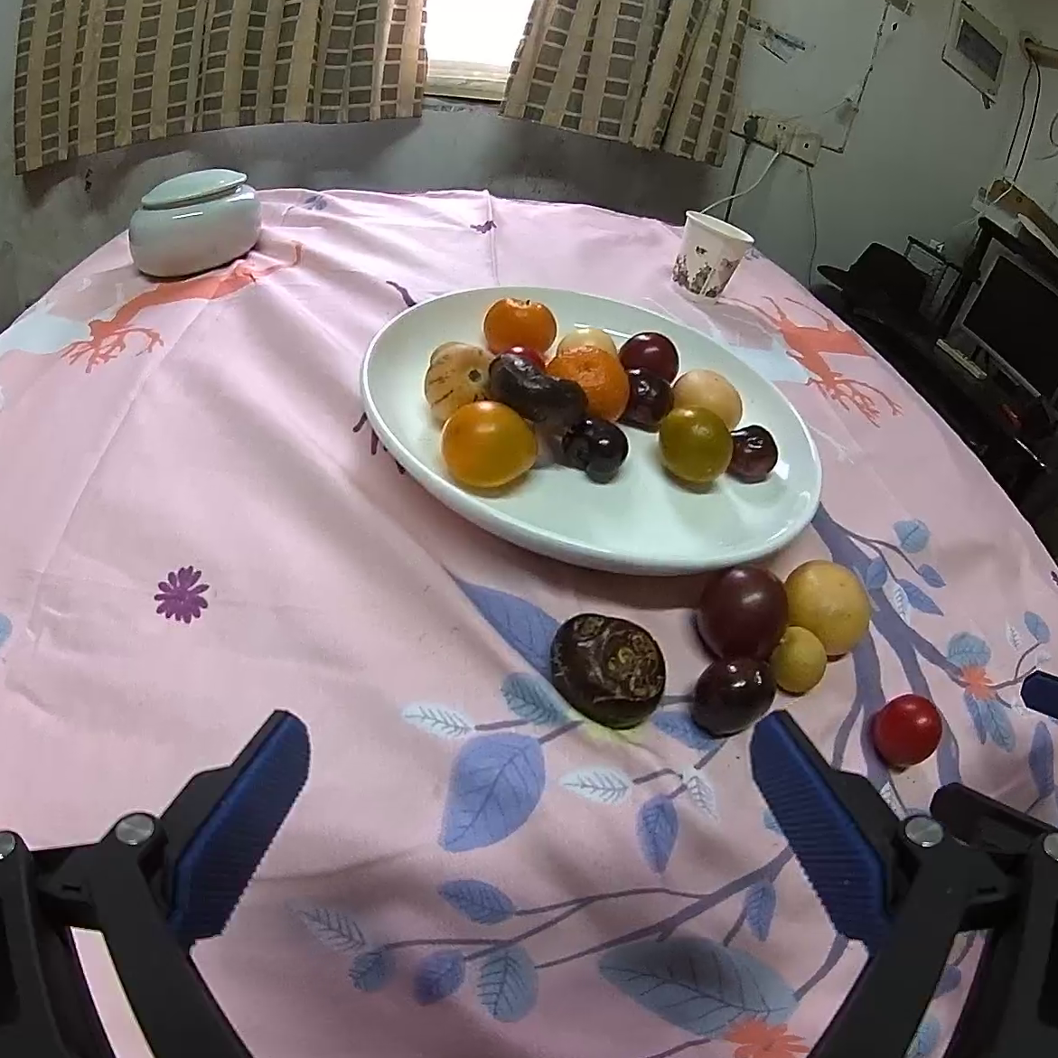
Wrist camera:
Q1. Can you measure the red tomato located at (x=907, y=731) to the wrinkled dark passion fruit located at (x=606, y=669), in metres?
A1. 0.133

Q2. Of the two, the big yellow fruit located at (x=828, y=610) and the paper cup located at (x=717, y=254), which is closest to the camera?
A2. big yellow fruit

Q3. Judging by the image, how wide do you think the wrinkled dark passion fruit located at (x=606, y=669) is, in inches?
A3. 1.7

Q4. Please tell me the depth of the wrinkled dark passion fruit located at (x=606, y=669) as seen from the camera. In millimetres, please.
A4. 186

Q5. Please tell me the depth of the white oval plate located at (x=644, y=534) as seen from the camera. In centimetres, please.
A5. 25.3

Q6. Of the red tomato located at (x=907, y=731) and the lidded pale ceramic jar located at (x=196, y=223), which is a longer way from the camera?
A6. lidded pale ceramic jar

